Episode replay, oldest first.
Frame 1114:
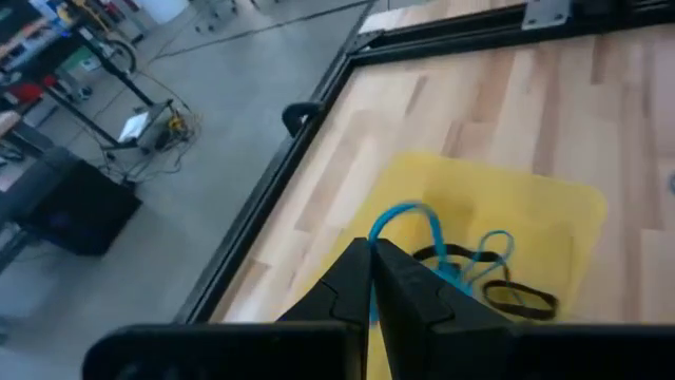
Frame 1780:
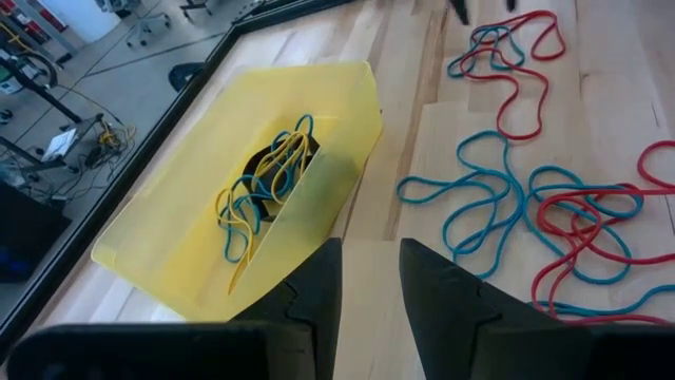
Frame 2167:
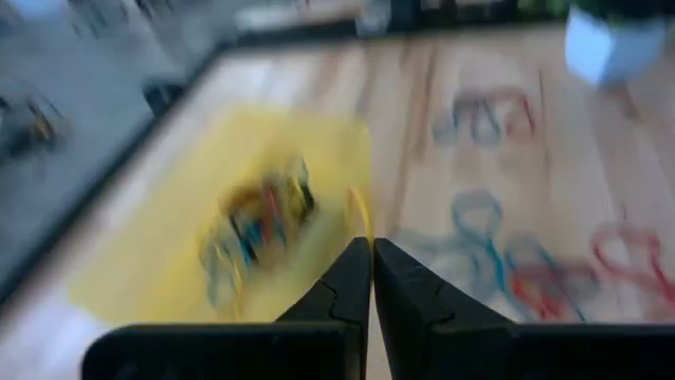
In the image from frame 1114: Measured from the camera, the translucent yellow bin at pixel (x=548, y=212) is 29.8 cm away.
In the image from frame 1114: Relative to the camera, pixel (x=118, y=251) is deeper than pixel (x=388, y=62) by 162.7 cm.
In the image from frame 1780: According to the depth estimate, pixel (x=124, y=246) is 32.3 cm from the camera.
